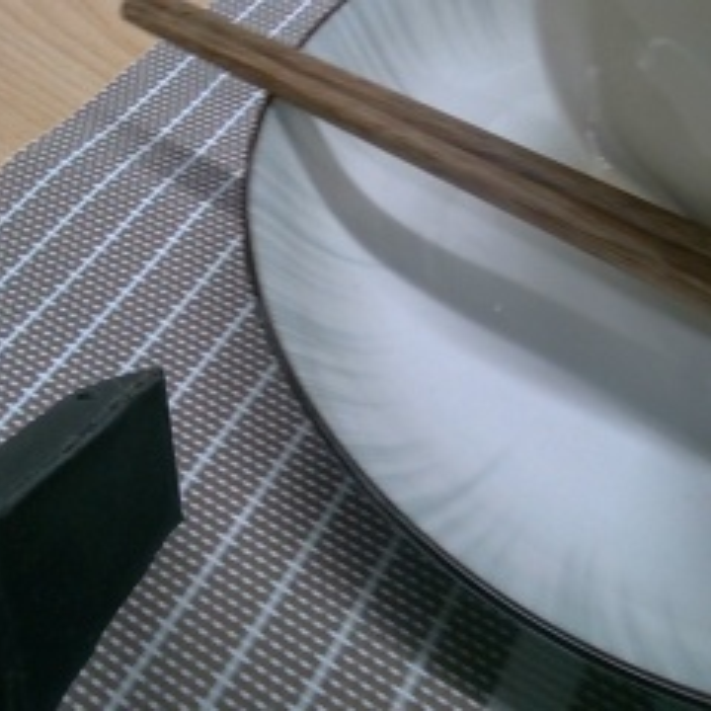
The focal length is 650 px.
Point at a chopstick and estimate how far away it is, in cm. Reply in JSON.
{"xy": [629, 229], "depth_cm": 10.0}
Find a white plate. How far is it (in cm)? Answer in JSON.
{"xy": [511, 490], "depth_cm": 10.4}
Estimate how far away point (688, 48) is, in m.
0.077
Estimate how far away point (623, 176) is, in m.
0.105
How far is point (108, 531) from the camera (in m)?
0.071
